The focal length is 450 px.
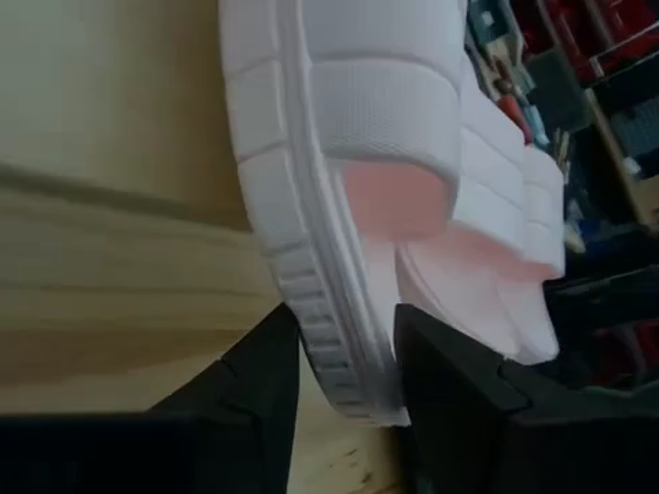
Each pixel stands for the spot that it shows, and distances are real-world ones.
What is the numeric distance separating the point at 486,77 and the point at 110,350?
182.1 cm

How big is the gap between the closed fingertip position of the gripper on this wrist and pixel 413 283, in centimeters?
7.6

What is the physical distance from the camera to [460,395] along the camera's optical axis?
70 mm

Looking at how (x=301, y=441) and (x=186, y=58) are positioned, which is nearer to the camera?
(x=186, y=58)

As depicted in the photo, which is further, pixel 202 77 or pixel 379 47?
pixel 202 77

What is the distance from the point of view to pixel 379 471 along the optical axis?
387mm

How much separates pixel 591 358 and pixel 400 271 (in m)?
3.951

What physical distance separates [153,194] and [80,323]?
0.149m

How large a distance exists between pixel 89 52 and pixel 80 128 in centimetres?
2.8

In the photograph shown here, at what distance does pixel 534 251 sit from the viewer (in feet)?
0.816

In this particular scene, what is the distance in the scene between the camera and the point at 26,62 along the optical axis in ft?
0.368

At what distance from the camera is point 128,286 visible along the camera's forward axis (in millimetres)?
269

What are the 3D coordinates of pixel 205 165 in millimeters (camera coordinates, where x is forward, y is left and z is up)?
(150, 43, 28)

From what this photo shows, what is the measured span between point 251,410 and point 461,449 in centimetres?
3.5

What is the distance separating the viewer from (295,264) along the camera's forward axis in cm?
9.6

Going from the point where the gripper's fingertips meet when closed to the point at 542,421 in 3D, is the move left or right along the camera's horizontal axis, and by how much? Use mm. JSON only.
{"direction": "right", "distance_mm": 21}

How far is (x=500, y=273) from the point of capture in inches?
9.67

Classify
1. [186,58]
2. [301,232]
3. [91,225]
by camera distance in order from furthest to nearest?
1. [91,225]
2. [186,58]
3. [301,232]

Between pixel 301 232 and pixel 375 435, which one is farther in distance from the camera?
pixel 375 435

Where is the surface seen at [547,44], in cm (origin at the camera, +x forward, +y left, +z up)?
(422.3, -201.6, 188.1)

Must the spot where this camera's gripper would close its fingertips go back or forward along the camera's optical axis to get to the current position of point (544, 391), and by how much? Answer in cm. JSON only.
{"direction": "back", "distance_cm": 4.5}

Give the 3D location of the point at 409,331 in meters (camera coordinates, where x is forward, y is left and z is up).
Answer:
(0.093, -0.016, -0.017)

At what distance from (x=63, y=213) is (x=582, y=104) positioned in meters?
2.632

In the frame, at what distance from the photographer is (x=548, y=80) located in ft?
7.727

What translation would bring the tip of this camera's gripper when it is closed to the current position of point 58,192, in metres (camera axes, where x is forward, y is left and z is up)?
(0.009, 0.079, 0.035)

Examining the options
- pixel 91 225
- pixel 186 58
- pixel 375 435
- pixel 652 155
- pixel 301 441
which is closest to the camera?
pixel 186 58

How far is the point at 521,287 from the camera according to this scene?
0.266 metres
